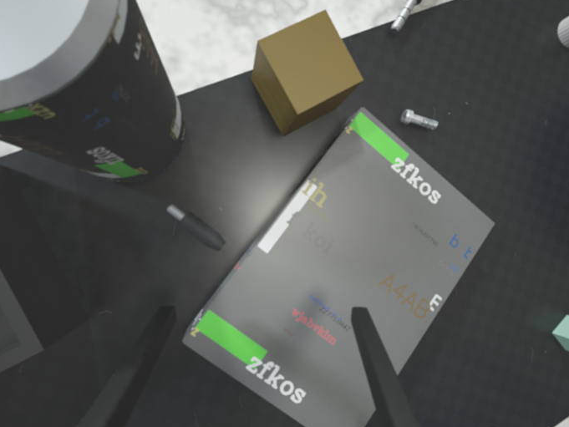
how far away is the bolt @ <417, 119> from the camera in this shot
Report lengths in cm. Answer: 21.0 centimetres.
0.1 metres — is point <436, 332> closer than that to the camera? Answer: No.
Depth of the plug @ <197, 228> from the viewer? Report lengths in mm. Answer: 178 millimetres.
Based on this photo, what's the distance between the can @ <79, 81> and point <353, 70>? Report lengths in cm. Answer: 13.4 centimetres.
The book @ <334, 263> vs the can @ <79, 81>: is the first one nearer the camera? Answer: No.
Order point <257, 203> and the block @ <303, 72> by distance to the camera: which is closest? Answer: The block @ <303, 72>.
